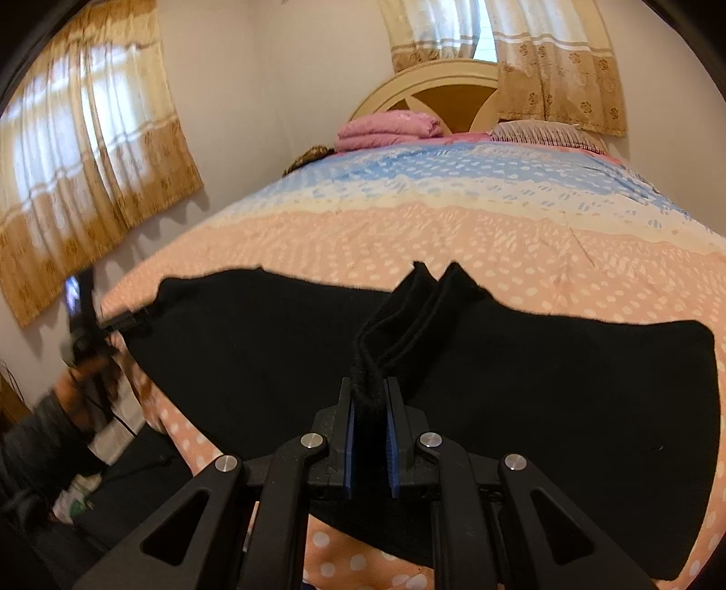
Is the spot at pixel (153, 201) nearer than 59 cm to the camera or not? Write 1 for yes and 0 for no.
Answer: 0
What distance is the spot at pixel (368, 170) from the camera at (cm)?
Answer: 76.9
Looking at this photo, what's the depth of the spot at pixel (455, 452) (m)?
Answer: 0.066
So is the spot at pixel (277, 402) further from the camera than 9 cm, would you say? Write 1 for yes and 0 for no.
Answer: 1
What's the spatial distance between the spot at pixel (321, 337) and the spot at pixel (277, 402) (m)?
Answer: 0.051
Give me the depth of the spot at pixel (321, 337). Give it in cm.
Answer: 18.1
